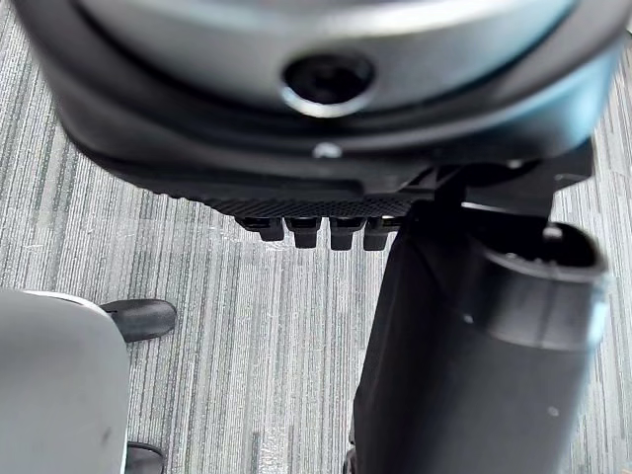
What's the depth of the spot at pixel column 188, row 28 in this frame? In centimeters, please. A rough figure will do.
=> 4 centimeters.
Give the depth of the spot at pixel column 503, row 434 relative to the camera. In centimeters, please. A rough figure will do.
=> 5 centimeters.
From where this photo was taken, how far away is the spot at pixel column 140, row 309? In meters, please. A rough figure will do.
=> 0.48 meters.
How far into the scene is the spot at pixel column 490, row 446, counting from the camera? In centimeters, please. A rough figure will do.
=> 5 centimeters.
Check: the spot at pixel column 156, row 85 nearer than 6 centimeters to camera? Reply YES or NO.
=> YES.
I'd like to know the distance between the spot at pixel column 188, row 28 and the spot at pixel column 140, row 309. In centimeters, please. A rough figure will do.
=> 54 centimeters.
